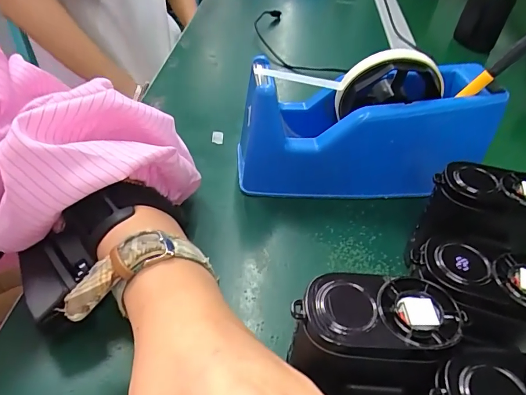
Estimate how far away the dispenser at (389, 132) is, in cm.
32.5
